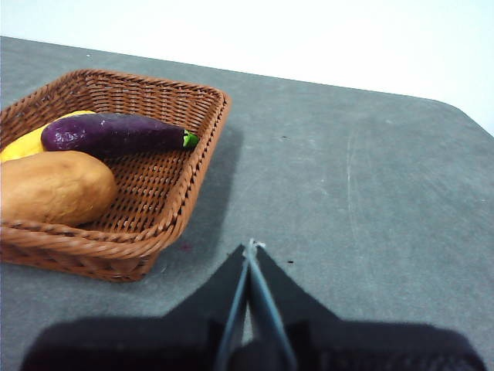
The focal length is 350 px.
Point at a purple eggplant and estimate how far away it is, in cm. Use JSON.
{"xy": [103, 135], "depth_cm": 28.7}
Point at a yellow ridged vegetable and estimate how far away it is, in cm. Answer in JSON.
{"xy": [28, 144], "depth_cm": 26.9}
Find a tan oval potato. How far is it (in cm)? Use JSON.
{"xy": [64, 187], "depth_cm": 23.1}
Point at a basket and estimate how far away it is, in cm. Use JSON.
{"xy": [117, 247], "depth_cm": 19.7}
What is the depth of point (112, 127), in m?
0.295
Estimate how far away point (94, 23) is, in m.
0.665
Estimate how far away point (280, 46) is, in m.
0.679
